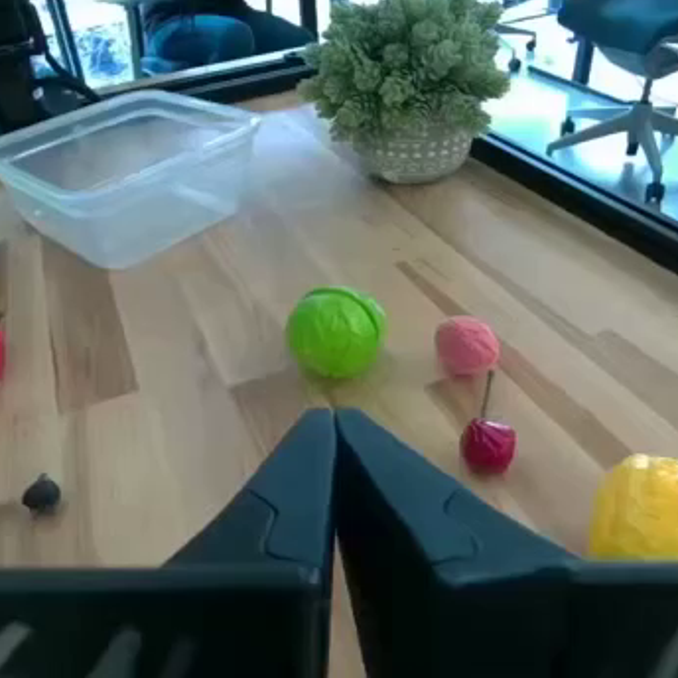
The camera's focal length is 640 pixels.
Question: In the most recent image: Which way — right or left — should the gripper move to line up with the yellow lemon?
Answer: Right

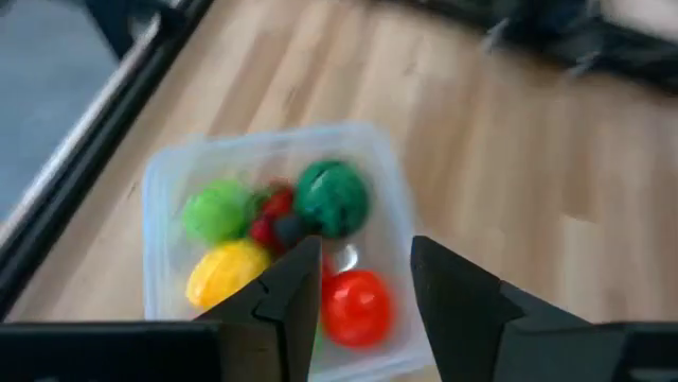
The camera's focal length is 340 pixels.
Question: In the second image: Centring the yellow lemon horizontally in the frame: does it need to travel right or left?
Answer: Right

